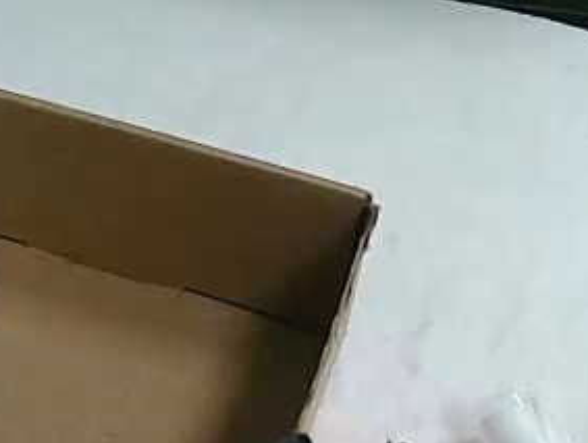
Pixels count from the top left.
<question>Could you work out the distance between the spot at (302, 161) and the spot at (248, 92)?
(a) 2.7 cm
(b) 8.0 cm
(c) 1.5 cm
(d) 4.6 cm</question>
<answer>d</answer>
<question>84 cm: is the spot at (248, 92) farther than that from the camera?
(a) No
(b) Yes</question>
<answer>a</answer>
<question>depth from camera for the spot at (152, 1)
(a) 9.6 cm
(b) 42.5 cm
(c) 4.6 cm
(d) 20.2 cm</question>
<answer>b</answer>
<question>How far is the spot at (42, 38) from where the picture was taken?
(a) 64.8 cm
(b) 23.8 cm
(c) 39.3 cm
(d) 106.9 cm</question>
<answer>c</answer>
